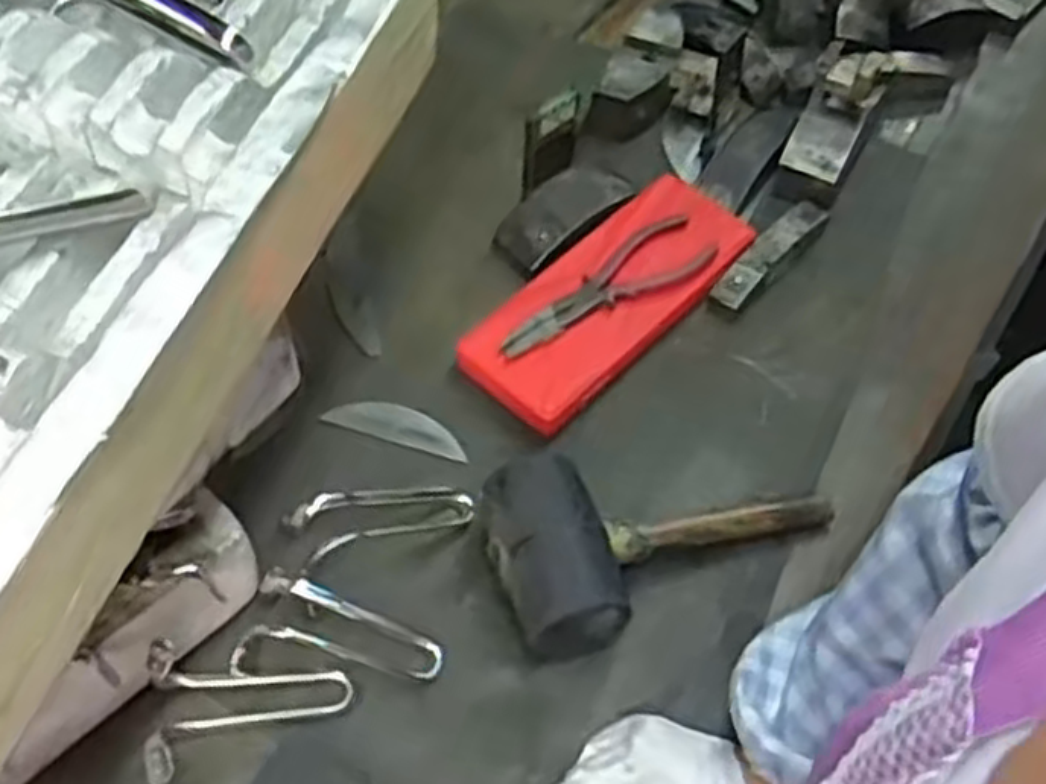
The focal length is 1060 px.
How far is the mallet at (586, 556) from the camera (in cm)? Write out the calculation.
Edge pixels: (535, 655), (823, 498)
Actual span: about 21.4 cm
Apparent span = sqrt((823 - 535)^2 + (655 - 498)^2) = 328 px
Depth = focal length * actual span / apparent span = 1060 * 21.4 / 328 = 69.2 cm
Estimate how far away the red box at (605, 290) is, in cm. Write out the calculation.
Edge pixels: (494, 399), (712, 198)
Actual span: about 23.0 cm
Apparent span = sqrt((712 - 494)^2 + (399 - 198)^2) = 297 px
Depth = focal length * actual span / apparent span = 1060 * 23.0 / 297 = 82.1 cm
